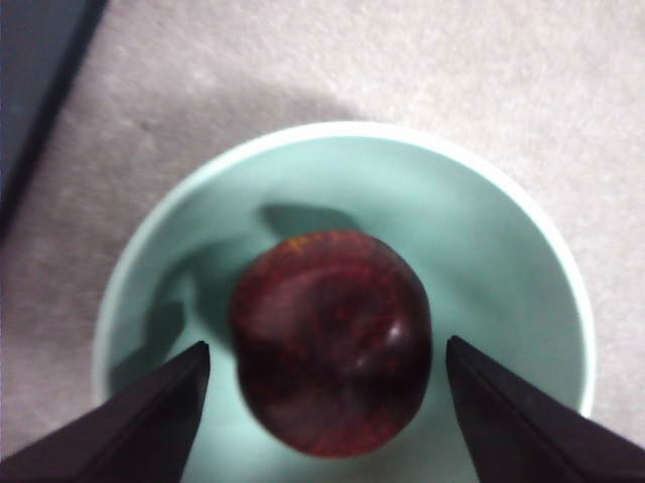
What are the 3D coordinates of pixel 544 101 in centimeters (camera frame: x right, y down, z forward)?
(7.7, -5.1, 16.6)

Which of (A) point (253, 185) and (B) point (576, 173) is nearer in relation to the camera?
(A) point (253, 185)

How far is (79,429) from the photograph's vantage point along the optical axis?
80 mm

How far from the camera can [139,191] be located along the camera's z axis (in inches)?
6.39

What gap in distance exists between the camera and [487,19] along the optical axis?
0.535 feet

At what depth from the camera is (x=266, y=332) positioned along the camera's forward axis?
110 millimetres

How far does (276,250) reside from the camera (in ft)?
0.393

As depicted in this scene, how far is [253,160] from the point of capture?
0.360 feet

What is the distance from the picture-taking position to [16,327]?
163mm

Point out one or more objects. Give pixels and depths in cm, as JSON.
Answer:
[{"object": "plum", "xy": [332, 343], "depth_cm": 10.6}]

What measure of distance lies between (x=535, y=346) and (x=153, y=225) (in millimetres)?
105

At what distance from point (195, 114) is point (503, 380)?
0.129 metres

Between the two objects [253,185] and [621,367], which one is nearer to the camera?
[253,185]

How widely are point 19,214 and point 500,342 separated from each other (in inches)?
6.55

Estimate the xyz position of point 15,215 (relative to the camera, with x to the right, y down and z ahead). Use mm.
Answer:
(-110, -9, 161)

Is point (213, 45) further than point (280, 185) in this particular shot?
Yes

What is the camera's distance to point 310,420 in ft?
0.355

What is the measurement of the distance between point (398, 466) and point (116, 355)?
97mm
